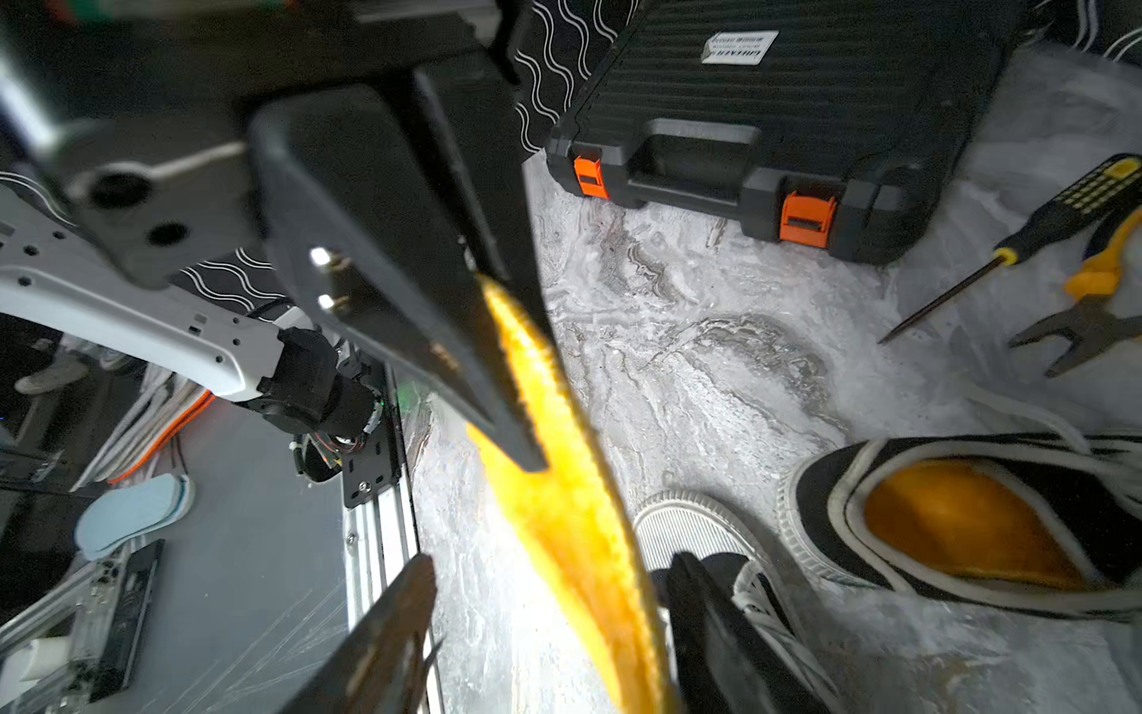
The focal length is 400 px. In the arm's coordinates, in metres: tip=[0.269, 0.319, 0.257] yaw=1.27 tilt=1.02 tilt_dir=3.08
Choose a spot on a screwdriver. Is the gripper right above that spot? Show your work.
Screwdriver: pixel (1019, 241)
Going straight down, the gripper lands at: (676, 588)
Gap right in the picture ≈ 0.271 m
Gap up in the picture ≈ 0.206 m
Picture right, in the arm's axes = (cos(yaw), sin(yaw)) = (cos(1.27), sin(1.27)) = (0.296, 0.955)
Picture up, in the arm's axes = (-sin(yaw), cos(yaw)) = (-0.955, 0.296)
Move = gap right × picture right + gap up × picture up = 0.271 × (0.296, 0.955) + 0.206 × (-0.955, 0.296) = (-0.117, 0.320) m
New position = tip + move = (0.269, 0.319) + (-0.117, 0.320) = (0.152, 0.639) m
Length of the move = √((-0.117)² + 0.320²) = 0.341 m
Lined up (within 0.02 m)? 0.341 ≥ 0.02, so no
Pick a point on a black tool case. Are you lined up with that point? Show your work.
Black tool case: pixel (772, 124)
Going straight down, the gripper lands at: (676, 588)
Gap right in the picture ≈ 0.135 m
Gap up in the picture ≈ 0.325 m
Picture right, in the arm's axes = (cos(yaw), sin(yaw)) = (cos(1.27), sin(1.27)) = (0.296, 0.955)
Picture up, in the arm's axes = (-sin(yaw), cos(yaw)) = (-0.955, 0.296)
Move = gap right × picture right + gap up × picture up = 0.135 × (0.296, 0.955) + 0.325 × (-0.955, 0.296) = (-0.270, 0.225) m
New position = tip + move = (0.269, 0.319) + (-0.270, 0.225) = (-0.001, 0.544) m
Length of the move = √((-0.270)² + 0.225²) = 0.351 m
Lined up (within 0.02 m)? 0.351 ≥ 0.02, so no
